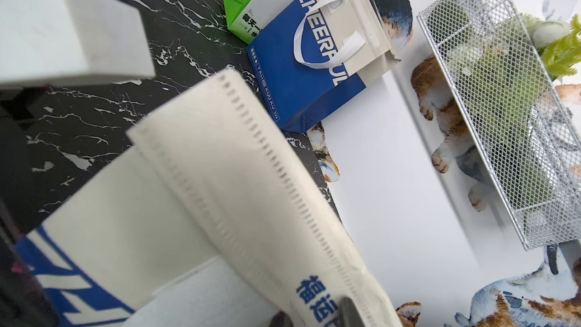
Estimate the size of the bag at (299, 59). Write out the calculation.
Real size ~ 26.3 cm
Opposite edges: (260, 88), (372, 6)
Size in pixels = sqrt((372 - 260)**2 + (88 - 6)**2) = 139 px
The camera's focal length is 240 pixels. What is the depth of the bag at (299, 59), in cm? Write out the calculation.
Depth = focal length * real size / size in pixels = 240 * 26.3 / 139 = 45.4 cm
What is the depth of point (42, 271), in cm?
9.3
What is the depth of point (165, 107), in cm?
6.0
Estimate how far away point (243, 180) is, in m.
0.067
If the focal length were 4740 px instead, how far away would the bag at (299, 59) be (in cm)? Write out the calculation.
Depth = focal length * real size / size in pixels = 4740 * 26.3 / 139 = 896.8 cm
